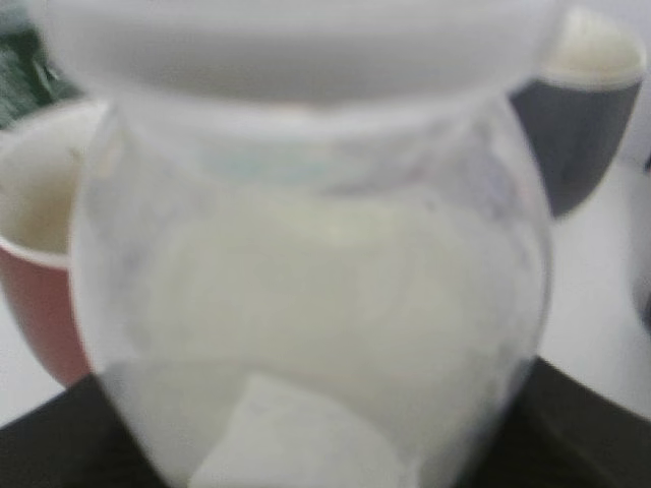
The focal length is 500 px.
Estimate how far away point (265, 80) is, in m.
0.288
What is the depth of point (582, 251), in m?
0.262
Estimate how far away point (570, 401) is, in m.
0.074
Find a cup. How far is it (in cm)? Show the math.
Pixel: (575, 111)
Endpoints: (538, 164), (630, 31)
Size in pixels = sqrt((630 - 538)^2 + (164 - 31)^2) = 162 px
Actual size ≈ 7.6 cm
Distance = focal length * actual size / size in pixels = 500 * 7.6 / 162 = 23.5 cm
